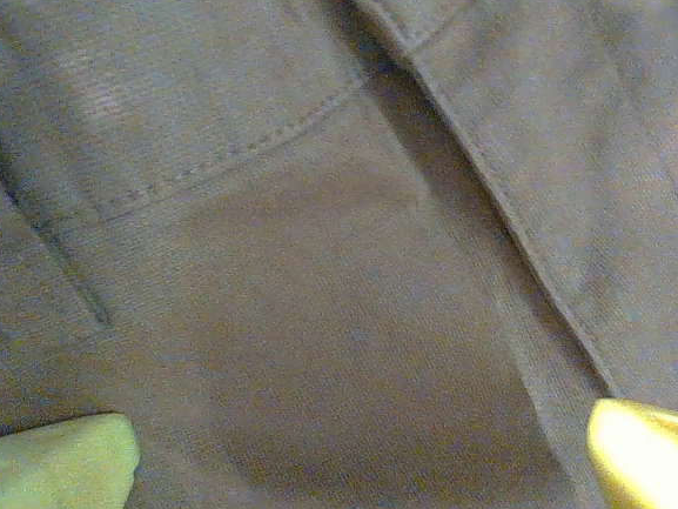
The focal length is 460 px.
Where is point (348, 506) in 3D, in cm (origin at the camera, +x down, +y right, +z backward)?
(6.0, 0.2, -10.8)

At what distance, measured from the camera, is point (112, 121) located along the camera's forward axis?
84mm

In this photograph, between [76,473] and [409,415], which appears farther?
[409,415]

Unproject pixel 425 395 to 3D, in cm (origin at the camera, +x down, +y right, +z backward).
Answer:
(3.3, 2.1, -10.9)

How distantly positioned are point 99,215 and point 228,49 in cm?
4.0

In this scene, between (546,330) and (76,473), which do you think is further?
(546,330)

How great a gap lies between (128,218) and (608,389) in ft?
0.407

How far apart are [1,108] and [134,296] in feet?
0.132

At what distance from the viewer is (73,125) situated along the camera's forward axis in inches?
3.27

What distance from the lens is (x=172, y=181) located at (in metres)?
0.088

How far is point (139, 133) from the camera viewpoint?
8.5 cm

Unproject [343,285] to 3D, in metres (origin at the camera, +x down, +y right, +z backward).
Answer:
(0.007, 0.001, -0.102)

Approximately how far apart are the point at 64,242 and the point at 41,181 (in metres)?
0.012

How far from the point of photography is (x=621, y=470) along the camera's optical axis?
0.082 m

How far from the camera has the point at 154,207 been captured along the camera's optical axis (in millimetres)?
88

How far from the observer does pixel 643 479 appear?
0.076m

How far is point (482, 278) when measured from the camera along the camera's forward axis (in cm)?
10.8

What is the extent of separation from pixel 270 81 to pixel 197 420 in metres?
0.071

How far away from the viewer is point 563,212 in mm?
110

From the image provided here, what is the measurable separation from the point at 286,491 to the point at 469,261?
67 mm
